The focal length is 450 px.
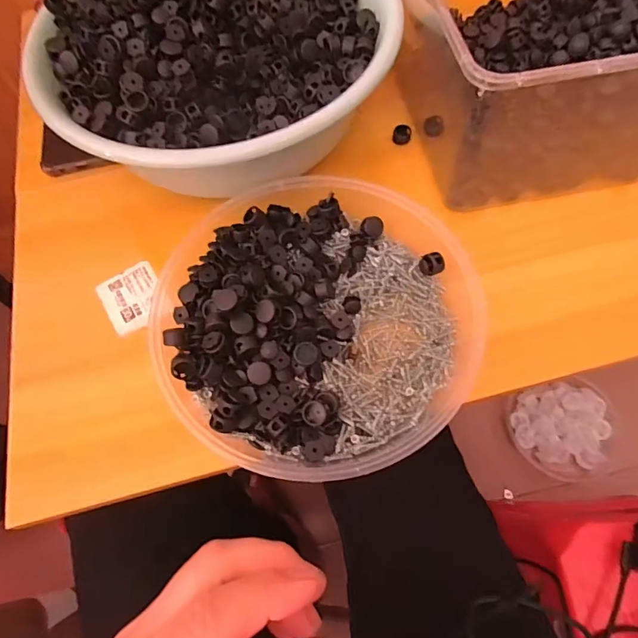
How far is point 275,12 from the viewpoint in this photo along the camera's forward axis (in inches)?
15.32

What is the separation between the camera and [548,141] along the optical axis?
39.2cm

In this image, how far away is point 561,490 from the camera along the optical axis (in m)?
0.755

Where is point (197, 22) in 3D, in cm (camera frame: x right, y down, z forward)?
(-9.7, -23.5, 36.1)

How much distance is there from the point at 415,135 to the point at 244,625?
16.17 inches

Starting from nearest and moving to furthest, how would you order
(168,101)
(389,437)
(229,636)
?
(229,636)
(389,437)
(168,101)

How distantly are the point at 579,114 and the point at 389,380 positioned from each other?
11.89 inches

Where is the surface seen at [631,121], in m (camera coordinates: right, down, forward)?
(0.272, -0.172, 0.400)

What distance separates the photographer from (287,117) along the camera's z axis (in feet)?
1.154

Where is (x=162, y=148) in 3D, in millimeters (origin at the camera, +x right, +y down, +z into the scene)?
(-115, -124, 329)

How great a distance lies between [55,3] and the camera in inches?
15.47

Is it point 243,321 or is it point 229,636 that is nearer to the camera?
point 229,636

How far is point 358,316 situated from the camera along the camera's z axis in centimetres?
34.1

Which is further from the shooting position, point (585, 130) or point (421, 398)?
point (585, 130)

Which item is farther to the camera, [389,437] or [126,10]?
[126,10]

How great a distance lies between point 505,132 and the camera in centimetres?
40.5

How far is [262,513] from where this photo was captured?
631 millimetres

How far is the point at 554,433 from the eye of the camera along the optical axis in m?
0.770

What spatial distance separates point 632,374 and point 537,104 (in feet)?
2.059

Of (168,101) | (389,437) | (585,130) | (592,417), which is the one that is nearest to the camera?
(389,437)

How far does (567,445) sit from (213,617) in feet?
2.533

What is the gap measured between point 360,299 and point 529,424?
57.7 cm

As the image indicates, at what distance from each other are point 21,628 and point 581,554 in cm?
60.2
